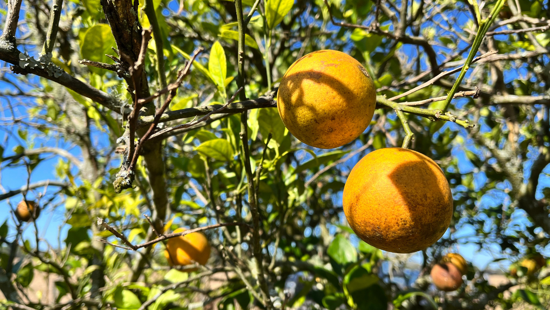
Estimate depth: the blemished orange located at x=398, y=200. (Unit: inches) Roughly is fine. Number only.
10
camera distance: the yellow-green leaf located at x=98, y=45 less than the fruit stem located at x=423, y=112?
No.
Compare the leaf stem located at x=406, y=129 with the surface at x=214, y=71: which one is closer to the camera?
leaf stem located at x=406, y=129
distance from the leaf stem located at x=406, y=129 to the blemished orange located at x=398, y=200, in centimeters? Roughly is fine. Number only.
5
